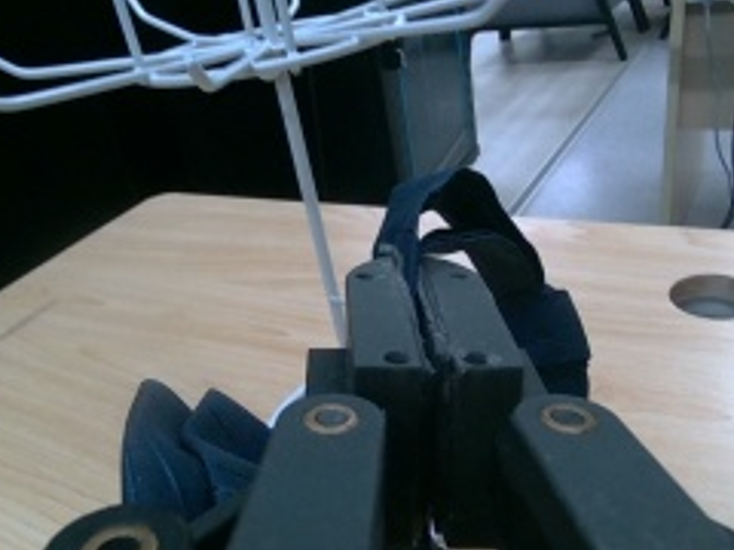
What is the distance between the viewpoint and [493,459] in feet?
0.26

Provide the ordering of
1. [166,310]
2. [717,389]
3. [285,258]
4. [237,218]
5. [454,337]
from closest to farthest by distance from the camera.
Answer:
[454,337]
[717,389]
[166,310]
[285,258]
[237,218]

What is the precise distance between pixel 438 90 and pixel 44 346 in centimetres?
156.0

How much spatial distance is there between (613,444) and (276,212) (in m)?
0.57

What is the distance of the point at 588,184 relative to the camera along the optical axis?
79.02 inches

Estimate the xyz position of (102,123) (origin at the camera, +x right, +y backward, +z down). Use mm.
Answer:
(-544, -1358, -312)

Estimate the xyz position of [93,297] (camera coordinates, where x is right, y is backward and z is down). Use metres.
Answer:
(-0.223, -0.537, 0.019)

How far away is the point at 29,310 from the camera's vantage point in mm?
539

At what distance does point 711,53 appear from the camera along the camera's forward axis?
51.78 inches

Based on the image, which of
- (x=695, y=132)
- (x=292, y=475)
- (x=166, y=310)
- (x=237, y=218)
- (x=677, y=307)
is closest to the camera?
(x=292, y=475)

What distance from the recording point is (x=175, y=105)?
1533 mm

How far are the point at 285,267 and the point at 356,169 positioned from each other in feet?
3.57

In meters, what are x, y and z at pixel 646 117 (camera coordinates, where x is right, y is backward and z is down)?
(0.995, -2.380, -0.561)

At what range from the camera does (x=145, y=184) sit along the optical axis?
4.851 feet

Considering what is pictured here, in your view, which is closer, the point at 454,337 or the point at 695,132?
the point at 454,337

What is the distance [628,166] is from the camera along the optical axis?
81.30 inches

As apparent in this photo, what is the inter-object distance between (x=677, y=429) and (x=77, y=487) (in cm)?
30.7

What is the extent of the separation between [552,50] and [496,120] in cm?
103.9

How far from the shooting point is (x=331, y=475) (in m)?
0.06

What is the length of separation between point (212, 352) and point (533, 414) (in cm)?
38.7

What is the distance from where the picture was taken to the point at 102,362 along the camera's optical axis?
1.481 feet

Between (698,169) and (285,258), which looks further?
(698,169)

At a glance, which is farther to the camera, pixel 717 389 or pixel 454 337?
pixel 717 389
